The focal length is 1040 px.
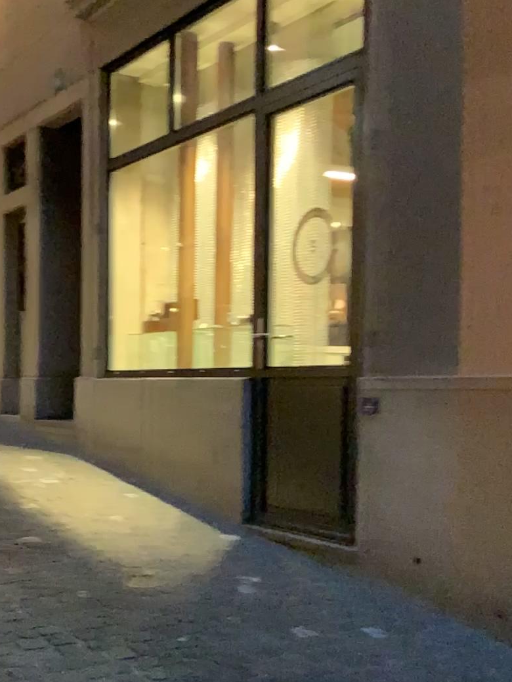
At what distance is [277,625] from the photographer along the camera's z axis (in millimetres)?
4121

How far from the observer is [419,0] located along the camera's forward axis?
472cm

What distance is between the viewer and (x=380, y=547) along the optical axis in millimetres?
4812

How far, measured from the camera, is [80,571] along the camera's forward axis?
4.66 m

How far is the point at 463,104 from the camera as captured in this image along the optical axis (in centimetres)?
445

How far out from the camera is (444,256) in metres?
4.52

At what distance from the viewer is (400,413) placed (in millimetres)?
4724
